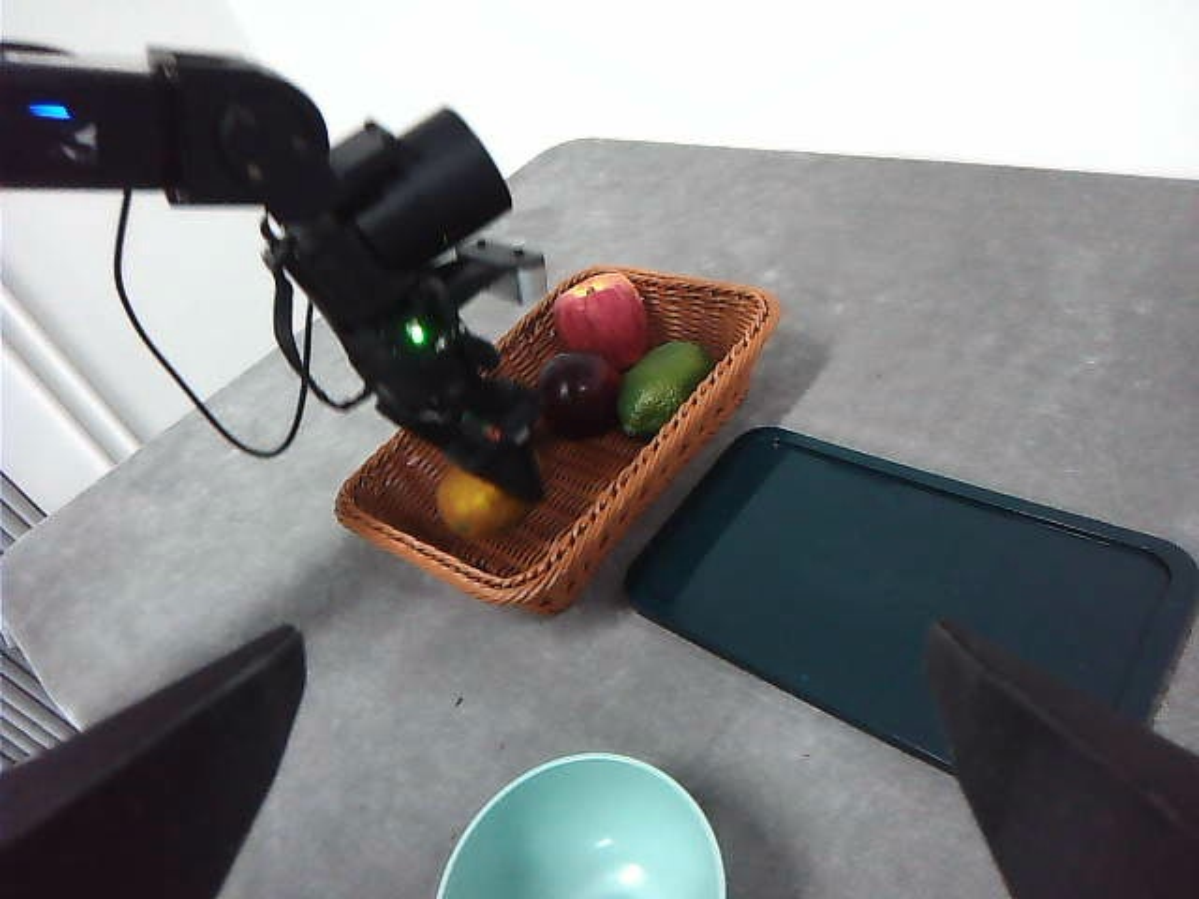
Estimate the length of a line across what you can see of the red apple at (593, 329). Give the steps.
True size ≈ 6.5 cm
Edges: (564, 344), (643, 305)
Size in the image = √((643 − 564)² + (344 − 305)²) = 88 px
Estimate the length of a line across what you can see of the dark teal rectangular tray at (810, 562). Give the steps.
True size ≈ 27.1 cm
Edges: (654, 538), (1161, 684)
Size in the image = √((1161 − 654)² + (684 − 538)²) = 528 px
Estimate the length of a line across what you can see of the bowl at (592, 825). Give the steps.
True size ≈ 10.7 cm
Edges: (471, 825), (709, 825)
Size in the image = 709 − 471 = 238 px
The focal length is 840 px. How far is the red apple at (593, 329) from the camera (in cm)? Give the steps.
Depth = focal length × true size / size in the image = 840 × 6.5 / 88 = 62.0 cm
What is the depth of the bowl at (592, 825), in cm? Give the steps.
Depth = focal length × true size / size in the image = 840 × 10.7 / 238 = 37.8 cm
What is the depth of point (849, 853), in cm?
37.3
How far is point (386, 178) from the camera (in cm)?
40.7
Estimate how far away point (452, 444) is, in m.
0.484
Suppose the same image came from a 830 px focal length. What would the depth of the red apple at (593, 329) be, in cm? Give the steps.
Depth = focal length × true size / size in the image = 830 × 6.5 / 88 = 61.3 cm
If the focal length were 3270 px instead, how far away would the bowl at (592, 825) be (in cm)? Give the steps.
Depth = focal length × true size / size in the image = 3270 × 10.7 / 238 = 147.0 cm
